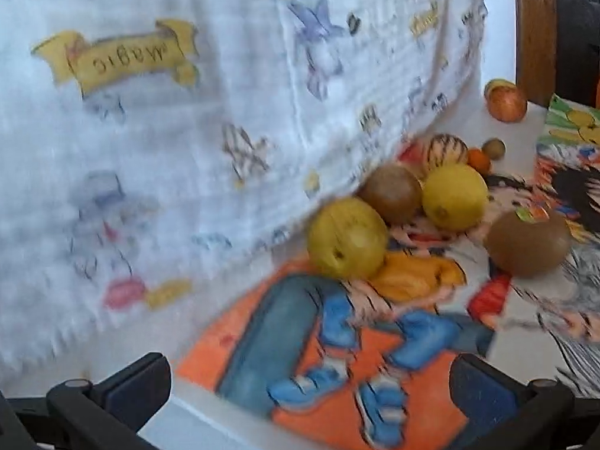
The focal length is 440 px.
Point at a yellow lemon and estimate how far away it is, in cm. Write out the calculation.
Location: (454, 197)
Edge pixels: (449, 164), (461, 233)
Apparent span = sqrt((461 - 449)^2 + (233 - 164)^2) = 70 px
Real span: about 5.5 cm
Distance = focal length * real span / apparent span = 440 * 5.5 / 70 = 34.6 cm
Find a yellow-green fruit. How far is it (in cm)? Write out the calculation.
Location: (346, 238)
Edge pixels: (347, 196), (347, 280)
Apparent span = 280 - 196 = 84 px
Real span: about 5.3 cm
Distance = focal length * real span / apparent span = 440 * 5.3 / 84 = 27.8 cm
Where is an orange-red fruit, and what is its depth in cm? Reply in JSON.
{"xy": [506, 101], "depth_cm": 59.9}
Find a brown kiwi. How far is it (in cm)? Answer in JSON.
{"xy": [529, 243], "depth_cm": 25.9}
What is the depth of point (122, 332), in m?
0.19
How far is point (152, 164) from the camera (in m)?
0.17
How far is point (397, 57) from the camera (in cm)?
31.8
